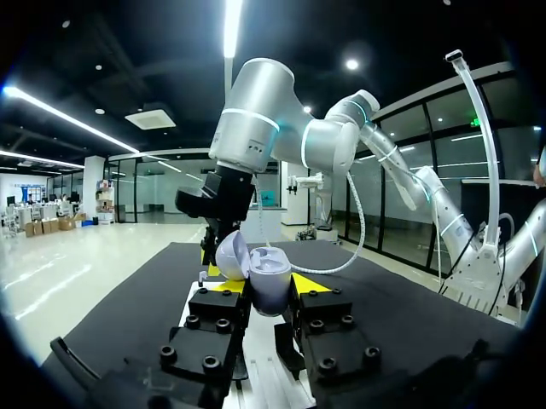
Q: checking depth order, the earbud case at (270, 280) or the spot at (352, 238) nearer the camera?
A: earbud case at (270, 280)
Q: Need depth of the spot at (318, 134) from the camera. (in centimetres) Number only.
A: 28.9
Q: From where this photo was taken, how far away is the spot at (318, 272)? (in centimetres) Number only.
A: 42.1
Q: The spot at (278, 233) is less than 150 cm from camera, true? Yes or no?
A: no
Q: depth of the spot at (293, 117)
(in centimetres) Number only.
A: 27.2
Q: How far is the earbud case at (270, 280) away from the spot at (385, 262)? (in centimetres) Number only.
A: 265.5
